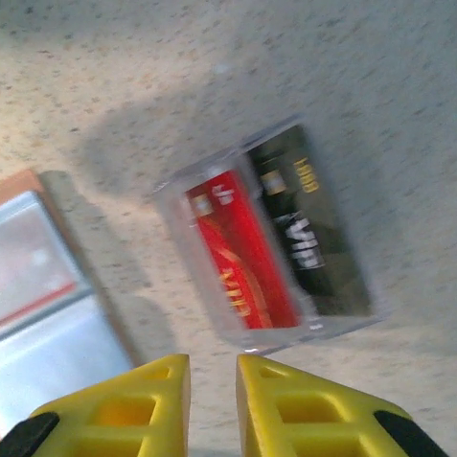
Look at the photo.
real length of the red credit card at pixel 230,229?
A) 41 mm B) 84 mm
B)
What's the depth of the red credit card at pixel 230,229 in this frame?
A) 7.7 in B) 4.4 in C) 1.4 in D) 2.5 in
A)
